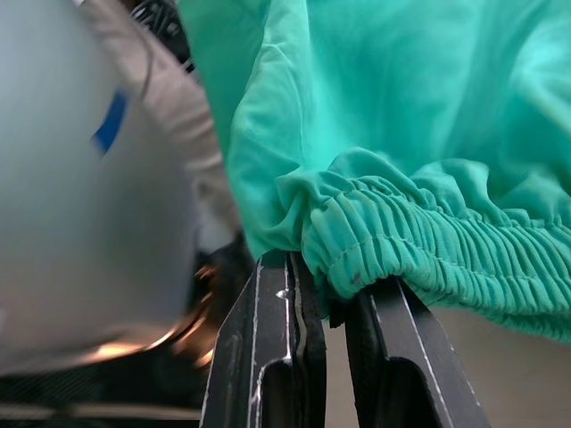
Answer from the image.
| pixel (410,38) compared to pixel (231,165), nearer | pixel (231,165) |
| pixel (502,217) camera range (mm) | 92 |
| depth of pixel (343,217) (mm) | 72 |
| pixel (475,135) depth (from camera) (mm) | 120 |
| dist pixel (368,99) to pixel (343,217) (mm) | 72 |
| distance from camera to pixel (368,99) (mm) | 127 |
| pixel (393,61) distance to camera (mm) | 131 |
